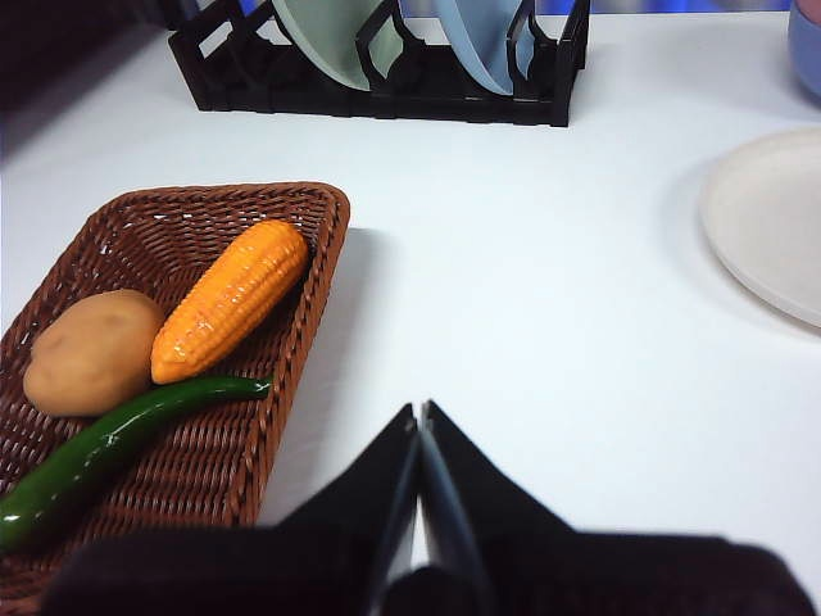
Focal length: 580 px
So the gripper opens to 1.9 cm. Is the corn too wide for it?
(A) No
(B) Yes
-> B
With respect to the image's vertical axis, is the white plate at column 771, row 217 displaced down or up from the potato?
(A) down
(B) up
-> B
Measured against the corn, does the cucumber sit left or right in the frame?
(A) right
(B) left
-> B
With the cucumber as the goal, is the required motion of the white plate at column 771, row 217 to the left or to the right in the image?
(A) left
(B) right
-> A
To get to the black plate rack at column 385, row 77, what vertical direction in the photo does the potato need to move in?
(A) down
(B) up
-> B
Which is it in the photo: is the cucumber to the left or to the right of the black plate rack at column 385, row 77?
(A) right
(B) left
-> B
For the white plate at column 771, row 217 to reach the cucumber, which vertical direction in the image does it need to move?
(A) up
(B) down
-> B
